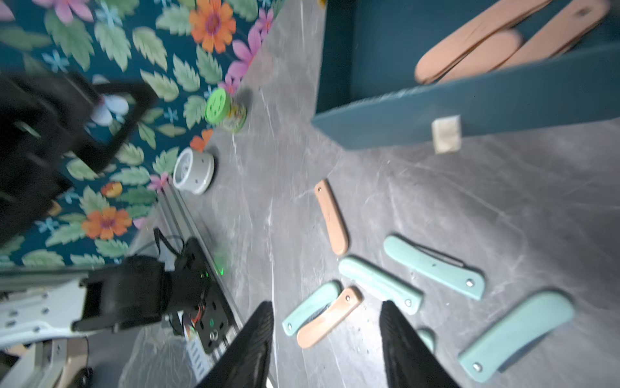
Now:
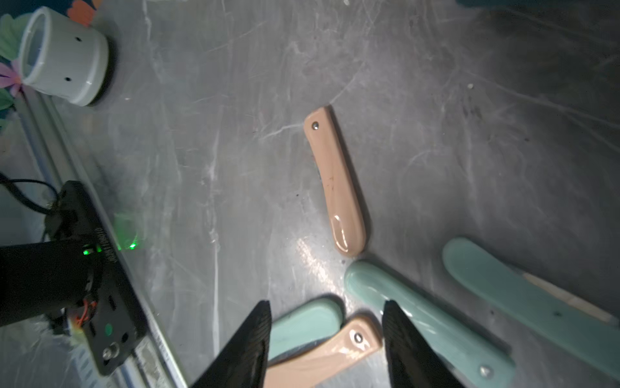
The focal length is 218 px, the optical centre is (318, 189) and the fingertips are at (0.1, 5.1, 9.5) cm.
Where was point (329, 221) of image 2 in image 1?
[329, 238]
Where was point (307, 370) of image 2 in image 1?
[322, 322]
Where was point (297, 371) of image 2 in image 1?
[317, 323]
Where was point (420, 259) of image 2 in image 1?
[375, 251]
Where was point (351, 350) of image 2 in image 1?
[345, 305]
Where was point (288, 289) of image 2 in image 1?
[311, 280]
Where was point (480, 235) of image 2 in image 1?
[401, 233]
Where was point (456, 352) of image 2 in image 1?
[394, 295]
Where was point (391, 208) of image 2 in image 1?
[359, 226]
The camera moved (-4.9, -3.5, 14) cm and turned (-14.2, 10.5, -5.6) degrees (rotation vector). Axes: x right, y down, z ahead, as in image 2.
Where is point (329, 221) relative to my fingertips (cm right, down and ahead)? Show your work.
In image 1: (329, 238)
Lens distortion: small
Corrected for the turn = (329, 238) rotated by (14.2, -10.5, 5.6) degrees = (287, 182)
Parallax in x = 287 - 329 = -42 px
Pixels from centre = 287 - 318 = -31 px
Depth = (focal length * move right - pixels from centre * move ahead) / parallax = (218 * (-4.9) - (-31) * 14) / (-42) = (-1068.2 - (-434)) / (-42) = -634.2 / (-42) = 15.1 cm
Right of the camera = (x - centre x) * depth / focal length = (329 - 318) * 15.1 / 218 = 0.8 cm
Down from the camera = (y - centre y) * depth / focal length = (221 - 189) * 15.1 / 218 = 2.2 cm
Offset = (right, down, depth) - fingertips = (0.8, 2.2, 15.1) - (0.1, 5.1, 9.5) = (0.7, -2.9, 5.6) cm
Between the fingers? no
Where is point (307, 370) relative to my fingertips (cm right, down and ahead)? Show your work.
In image 1: (322, 322)
Lens distortion: small
Corrected for the turn = (322, 322) rotated by (14.2, -10.5, 5.6) degrees = (274, 256)
Parallax in y = 256 - 370 = -114 px
Pixels from centre = 256 - 189 = 67 px
Depth = (focal length * move down - pixels from centre * move ahead) / parallax = (218 * (-3.5) - 67 * 14) / (-114) = (-763 - 938) / (-114) = -1701 / (-114) = 14.9 cm
Right of the camera ~ -0.8 cm
Down from the camera ~ 11.6 cm
Offset = (right, down, depth) - fingertips = (-0.8, 11.6, 14.9) - (0.1, 5.1, 9.5) = (-0.9, 6.5, 5.4) cm
Between the fingers? no
